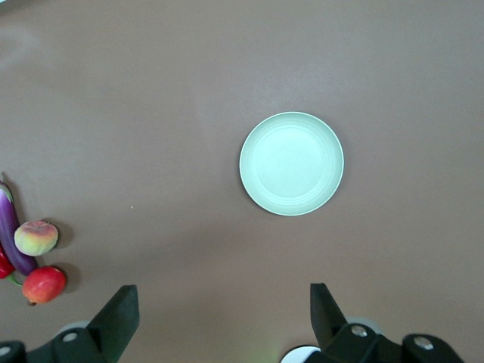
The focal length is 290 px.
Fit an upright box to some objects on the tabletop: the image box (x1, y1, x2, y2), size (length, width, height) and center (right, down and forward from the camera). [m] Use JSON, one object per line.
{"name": "light green plate", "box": [240, 112, 344, 216], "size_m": [0.220, 0.218, 0.021], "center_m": [0.108, -0.037, 0.644]}

